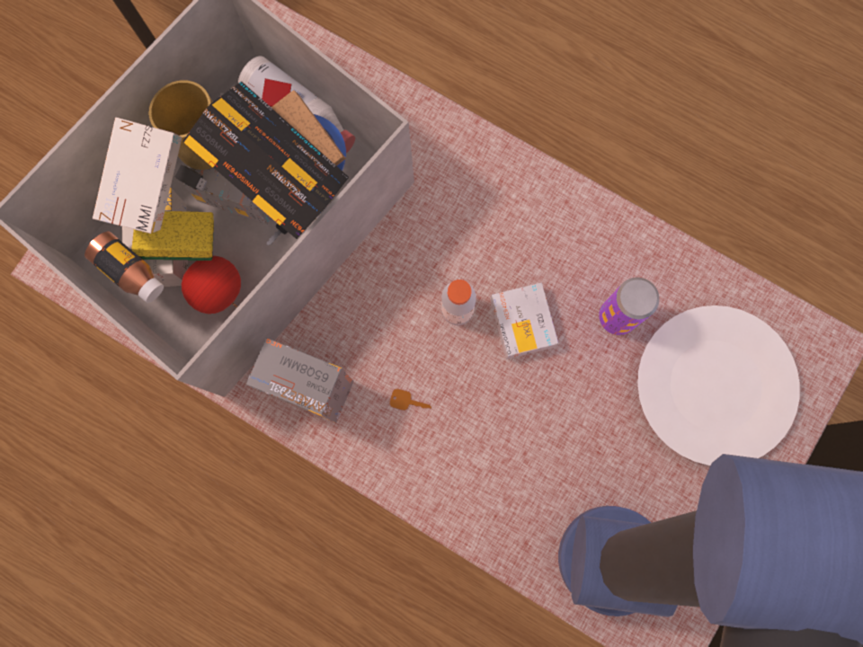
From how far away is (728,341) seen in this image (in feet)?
4.007

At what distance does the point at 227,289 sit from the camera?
1.178 m

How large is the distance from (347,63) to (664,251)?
0.530 m

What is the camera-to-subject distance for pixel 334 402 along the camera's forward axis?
1125mm

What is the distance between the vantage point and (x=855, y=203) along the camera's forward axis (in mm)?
1917

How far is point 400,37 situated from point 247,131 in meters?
1.099

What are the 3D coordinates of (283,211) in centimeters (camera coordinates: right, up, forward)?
(-16.9, 12.8, 102.2)

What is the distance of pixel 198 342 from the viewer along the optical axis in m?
1.232

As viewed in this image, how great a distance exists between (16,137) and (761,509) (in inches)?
74.43

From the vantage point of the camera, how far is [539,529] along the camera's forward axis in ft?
3.894

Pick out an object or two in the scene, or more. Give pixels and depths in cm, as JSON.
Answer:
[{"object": "bottle", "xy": [458, 302], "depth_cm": 111.1}, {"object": "can", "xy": [629, 305], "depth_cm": 110.0}]

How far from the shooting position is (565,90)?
1968mm

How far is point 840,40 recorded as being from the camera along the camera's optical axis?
1.980 m

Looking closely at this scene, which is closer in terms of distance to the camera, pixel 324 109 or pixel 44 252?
pixel 44 252

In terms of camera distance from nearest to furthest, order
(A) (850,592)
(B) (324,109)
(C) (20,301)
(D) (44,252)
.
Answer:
(A) (850,592), (D) (44,252), (B) (324,109), (C) (20,301)

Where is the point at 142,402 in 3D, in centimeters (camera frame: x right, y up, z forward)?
(-60.2, -16.4, 186.4)

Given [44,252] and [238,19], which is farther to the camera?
[238,19]

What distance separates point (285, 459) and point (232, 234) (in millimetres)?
710
